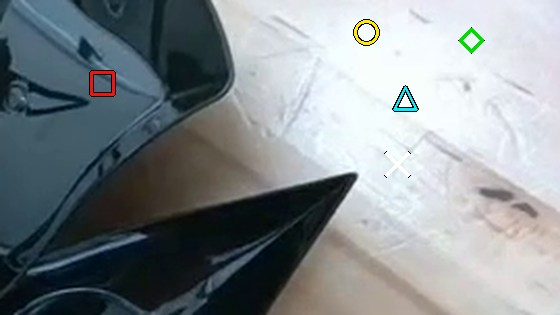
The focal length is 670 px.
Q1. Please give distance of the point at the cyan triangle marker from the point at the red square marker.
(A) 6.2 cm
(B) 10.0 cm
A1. A

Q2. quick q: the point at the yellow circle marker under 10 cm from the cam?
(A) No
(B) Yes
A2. A

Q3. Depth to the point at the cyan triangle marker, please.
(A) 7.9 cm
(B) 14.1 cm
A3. B

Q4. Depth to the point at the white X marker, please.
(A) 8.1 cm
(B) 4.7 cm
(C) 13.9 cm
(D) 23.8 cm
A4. C

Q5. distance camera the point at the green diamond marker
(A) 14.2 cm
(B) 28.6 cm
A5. A

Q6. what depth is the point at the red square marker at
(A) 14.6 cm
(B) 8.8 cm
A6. A

